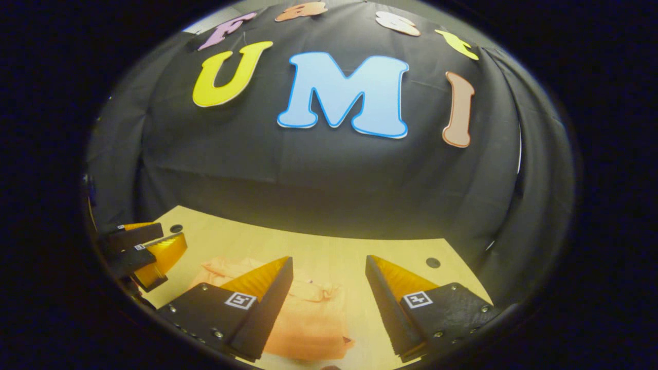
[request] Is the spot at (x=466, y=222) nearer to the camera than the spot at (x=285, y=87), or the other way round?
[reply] spot at (x=285, y=87)
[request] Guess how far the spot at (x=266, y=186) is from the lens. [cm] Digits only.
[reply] 44.2
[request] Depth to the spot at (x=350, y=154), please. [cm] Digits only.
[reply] 41.3
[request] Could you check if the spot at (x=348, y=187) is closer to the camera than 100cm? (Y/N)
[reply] Y
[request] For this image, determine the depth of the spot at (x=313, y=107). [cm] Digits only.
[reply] 38.1
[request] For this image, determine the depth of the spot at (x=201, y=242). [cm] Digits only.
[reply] 33.7
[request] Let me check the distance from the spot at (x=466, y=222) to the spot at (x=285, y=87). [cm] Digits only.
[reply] 78.9
